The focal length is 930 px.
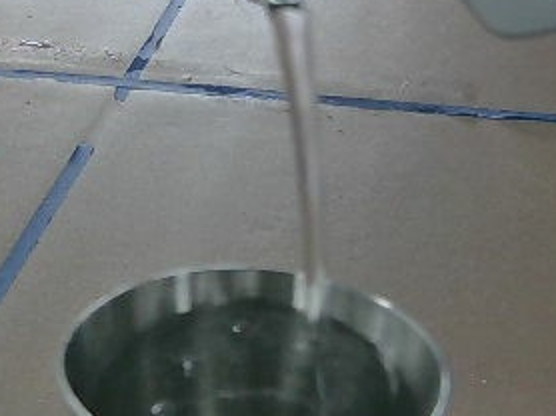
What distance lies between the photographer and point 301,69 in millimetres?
558

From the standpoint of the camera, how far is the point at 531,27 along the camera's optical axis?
0.124m

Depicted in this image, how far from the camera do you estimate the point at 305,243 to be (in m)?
0.433

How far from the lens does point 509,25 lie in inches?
4.91

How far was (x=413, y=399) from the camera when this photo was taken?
0.626 ft

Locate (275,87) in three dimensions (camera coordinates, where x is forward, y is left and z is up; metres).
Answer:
(0.564, 0.002, 0.073)

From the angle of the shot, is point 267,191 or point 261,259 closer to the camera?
point 261,259

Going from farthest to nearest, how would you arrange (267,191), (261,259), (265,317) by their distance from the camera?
(267,191), (261,259), (265,317)

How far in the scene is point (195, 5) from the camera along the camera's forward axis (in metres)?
0.657

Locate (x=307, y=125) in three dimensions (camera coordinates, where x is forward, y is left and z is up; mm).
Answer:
(518, -16, 46)

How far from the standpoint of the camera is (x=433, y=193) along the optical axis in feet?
1.570

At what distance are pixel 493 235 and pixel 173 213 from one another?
15.3cm

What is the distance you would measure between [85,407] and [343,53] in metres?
0.444

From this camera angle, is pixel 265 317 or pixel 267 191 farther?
pixel 267 191

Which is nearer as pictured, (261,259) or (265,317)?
(265,317)

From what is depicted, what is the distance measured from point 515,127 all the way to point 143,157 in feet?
0.670

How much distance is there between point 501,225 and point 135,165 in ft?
0.620

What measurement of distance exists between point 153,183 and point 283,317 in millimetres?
294

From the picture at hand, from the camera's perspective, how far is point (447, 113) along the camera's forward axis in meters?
0.541

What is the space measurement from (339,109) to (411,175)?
74 millimetres

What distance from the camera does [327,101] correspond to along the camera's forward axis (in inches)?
21.71

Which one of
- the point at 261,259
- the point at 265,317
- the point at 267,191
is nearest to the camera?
the point at 265,317

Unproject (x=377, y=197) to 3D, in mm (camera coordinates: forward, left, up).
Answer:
(476, -49, 6)
